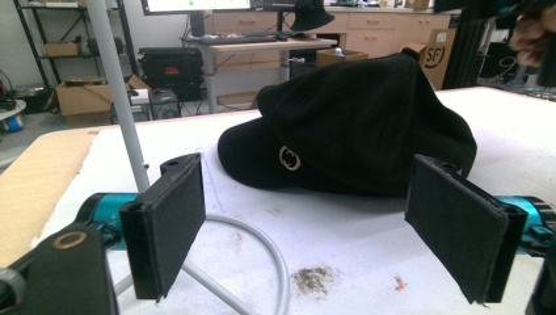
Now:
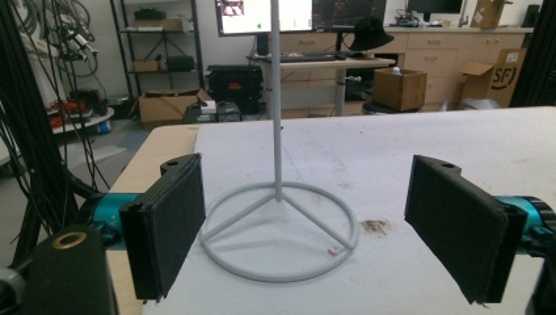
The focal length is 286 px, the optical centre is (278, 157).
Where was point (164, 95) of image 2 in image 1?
[89, 83]
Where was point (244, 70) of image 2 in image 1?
[181, 53]
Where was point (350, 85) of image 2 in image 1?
[295, 67]
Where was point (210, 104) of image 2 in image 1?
[142, 93]
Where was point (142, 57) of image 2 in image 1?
[56, 38]
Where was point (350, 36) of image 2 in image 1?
[291, 15]
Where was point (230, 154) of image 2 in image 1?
[129, 171]
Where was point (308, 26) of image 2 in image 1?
[246, 5]
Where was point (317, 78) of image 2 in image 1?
[260, 60]
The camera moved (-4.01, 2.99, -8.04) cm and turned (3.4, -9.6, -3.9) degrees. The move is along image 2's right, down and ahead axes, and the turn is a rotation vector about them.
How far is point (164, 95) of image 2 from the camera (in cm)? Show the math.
Match in image 1: (89, 83)
Lens distortion: small
Corrected for the turn = (89, 83) rotated by (-3.4, 9.6, 3.9) degrees = (158, 97)
Disparity in x = 158 − 164 = -6 px, too small to triangulate
Depth ≈ 258.7 cm
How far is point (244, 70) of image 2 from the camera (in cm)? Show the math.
Match in image 1: (181, 53)
Lens distortion: small
Corrected for the turn = (181, 53) rotated by (-3.4, 9.6, 3.9) degrees = (240, 71)
Disparity in x = 240 − 244 = -4 px, too small to triangulate
Depth ≈ 281.1 cm
